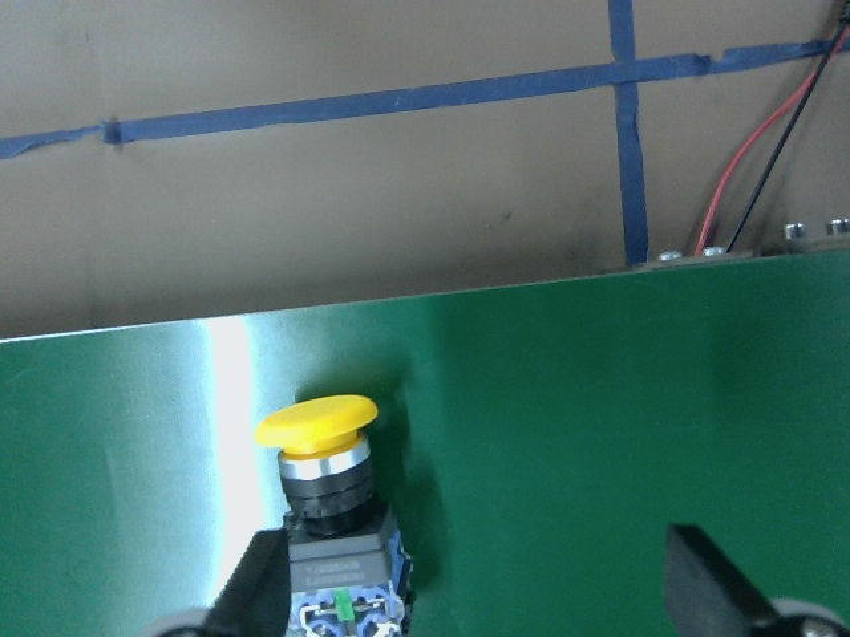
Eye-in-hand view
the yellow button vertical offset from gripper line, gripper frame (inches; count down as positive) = -0.8
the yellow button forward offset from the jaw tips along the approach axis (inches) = 1.4
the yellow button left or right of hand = left
